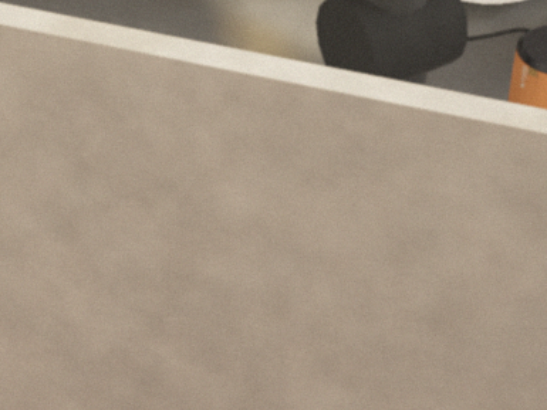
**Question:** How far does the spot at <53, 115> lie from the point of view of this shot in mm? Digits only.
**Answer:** 769

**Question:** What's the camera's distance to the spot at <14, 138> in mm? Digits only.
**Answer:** 793

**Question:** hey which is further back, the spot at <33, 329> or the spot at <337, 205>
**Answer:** spot at <33, 329>

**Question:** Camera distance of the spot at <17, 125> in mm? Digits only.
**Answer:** 785

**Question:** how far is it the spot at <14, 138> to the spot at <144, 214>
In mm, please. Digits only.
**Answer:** 94

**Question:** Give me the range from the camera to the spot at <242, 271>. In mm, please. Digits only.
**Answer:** 804

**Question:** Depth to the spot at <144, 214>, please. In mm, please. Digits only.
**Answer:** 800

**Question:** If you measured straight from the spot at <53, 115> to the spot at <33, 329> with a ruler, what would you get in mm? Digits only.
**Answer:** 211

